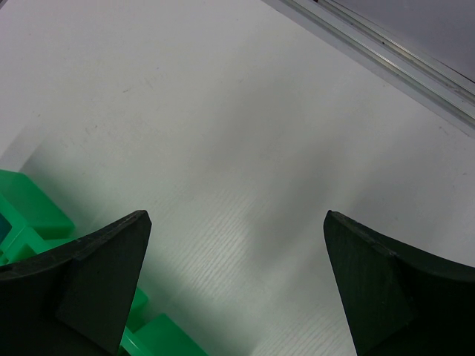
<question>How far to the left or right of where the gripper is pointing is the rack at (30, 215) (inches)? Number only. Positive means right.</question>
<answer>-7.7</answer>
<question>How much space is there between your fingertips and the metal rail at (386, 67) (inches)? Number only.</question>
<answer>10.8</answer>
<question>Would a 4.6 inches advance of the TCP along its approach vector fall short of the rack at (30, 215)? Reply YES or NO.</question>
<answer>NO</answer>
